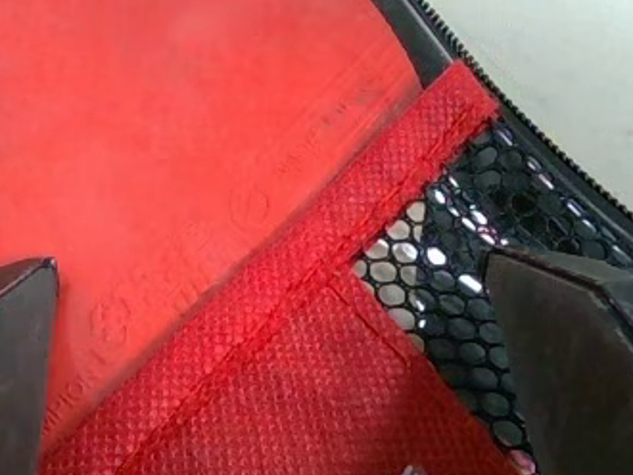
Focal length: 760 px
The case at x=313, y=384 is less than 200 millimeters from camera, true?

Yep

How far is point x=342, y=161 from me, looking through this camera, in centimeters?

Estimated at 12.2 centimeters.

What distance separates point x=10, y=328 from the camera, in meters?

Somewhere near 0.084 meters.

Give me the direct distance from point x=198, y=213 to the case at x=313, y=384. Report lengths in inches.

roughly 1.2 inches

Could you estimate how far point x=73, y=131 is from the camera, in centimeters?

The camera is 11.0 centimeters from point x=73, y=131.

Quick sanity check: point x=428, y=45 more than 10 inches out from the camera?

Nope

